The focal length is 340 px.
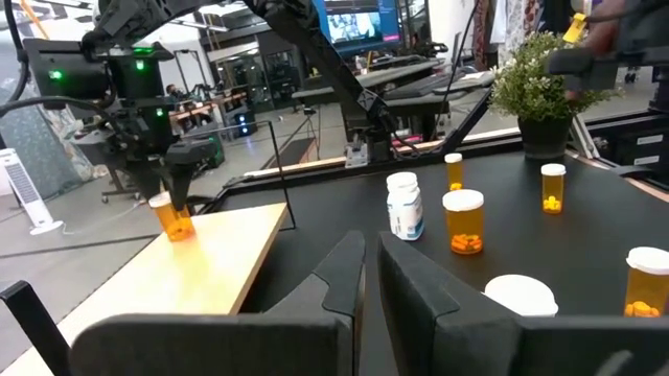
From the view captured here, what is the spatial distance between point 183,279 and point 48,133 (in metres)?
5.223

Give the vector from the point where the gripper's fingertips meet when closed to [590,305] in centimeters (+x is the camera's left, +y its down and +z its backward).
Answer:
(-21.4, 8.2, -18.8)

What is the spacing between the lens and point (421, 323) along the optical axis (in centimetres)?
6.4

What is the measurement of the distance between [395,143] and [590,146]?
37.2 cm

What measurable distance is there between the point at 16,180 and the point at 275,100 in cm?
312.5

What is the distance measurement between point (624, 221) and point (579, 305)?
0.174 m

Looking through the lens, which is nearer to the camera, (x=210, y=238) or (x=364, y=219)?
(x=210, y=238)

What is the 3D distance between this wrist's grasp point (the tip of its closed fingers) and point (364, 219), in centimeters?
43.6

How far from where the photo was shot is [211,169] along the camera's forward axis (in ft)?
14.835

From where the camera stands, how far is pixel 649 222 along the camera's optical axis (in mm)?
388

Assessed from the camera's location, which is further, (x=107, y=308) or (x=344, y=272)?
(x=107, y=308)

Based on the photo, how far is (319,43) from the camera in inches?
23.42

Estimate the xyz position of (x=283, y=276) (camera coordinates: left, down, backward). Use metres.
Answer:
(0.070, 0.110, -0.440)

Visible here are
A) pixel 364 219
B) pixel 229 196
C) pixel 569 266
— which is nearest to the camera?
pixel 569 266

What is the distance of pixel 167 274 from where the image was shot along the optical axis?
0.406 meters

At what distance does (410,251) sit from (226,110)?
5170mm

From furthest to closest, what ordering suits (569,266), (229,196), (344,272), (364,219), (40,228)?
(40,228) → (229,196) → (364,219) → (569,266) → (344,272)

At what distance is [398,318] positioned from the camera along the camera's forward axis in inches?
3.16

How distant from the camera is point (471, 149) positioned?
71.6 centimetres

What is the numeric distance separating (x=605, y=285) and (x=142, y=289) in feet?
1.570

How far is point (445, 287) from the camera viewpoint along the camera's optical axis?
0.068 m

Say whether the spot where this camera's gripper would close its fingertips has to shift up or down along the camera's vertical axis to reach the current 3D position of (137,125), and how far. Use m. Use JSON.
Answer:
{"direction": "up", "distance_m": 0.100}

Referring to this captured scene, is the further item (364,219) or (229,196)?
(229,196)

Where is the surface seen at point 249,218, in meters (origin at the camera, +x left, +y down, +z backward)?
(0.136, 0.042, -0.522)

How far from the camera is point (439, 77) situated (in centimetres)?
149.7

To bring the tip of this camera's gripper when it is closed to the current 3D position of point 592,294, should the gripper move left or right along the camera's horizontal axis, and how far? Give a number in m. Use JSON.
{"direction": "right", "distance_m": 0.224}

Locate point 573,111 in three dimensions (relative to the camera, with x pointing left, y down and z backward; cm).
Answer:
(-39.0, -13.3, -55.5)
